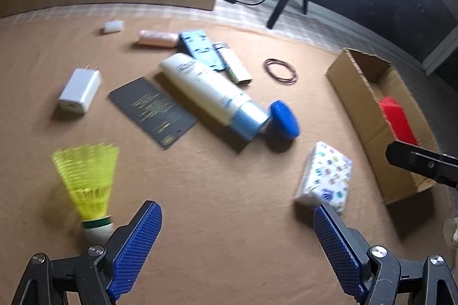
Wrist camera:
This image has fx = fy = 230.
(1) Turn the image a quarter turn counterclockwise. Which of the blue cap near (x=284, y=122) or the white tissue pack would then be further left?
Solution: the blue cap
(2) Which vertical rule-of-thirds line is the white tissue pack farther from: right or left?
Solution: left
(3) If this photo were placed immediately to the right of another photo, would the white tissue pack be closer to the join than to this photo's outer edge?
Solution: no
